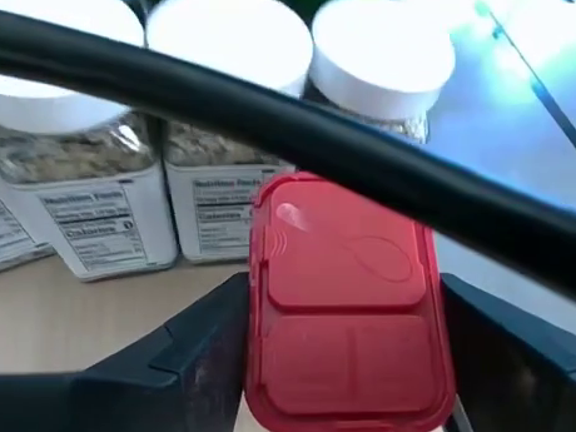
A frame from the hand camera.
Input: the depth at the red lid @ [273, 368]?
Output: about 8.5 centimeters
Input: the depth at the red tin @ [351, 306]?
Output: about 9.1 centimeters
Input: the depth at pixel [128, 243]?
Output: about 15.4 centimeters
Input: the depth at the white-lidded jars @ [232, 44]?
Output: about 10.7 centimeters
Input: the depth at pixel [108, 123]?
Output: about 10.7 centimeters
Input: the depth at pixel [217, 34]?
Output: about 10.8 centimeters
